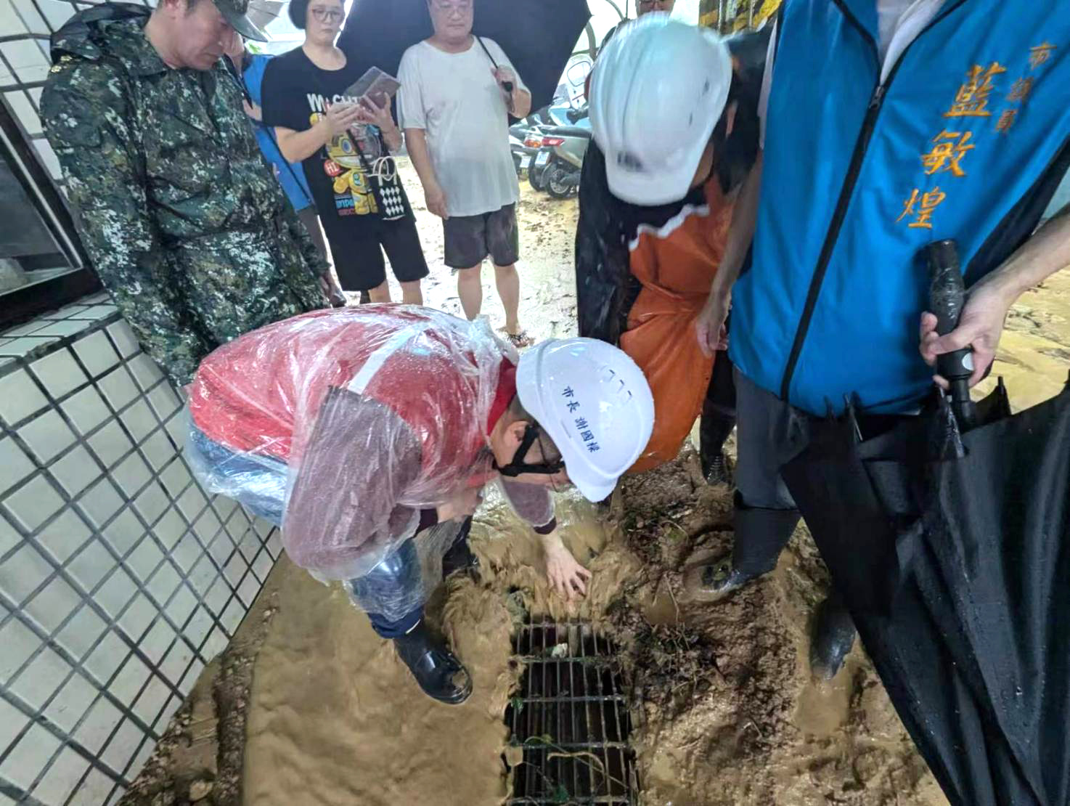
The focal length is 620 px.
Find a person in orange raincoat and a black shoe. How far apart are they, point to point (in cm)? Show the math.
Person in orange raincoat: at (666, 216), depth ≈ 134.5 cm
Black shoe: at (435, 666), depth ≈ 144.1 cm
Gap in the image plane ≈ 113.9 cm
Depth gap = 144.1 − 134.5 = 9.6 cm
Distance = √(gap in the image plane² + depth gap²) = √(113.9² + 9.6²) = 114.3 cm
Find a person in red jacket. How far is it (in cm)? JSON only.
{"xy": [409, 446], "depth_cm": 99.6}
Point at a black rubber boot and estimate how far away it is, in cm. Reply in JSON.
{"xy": [830, 638], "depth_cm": 141.2}
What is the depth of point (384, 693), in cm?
148.5
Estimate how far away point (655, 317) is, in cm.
154.9
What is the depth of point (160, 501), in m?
1.37
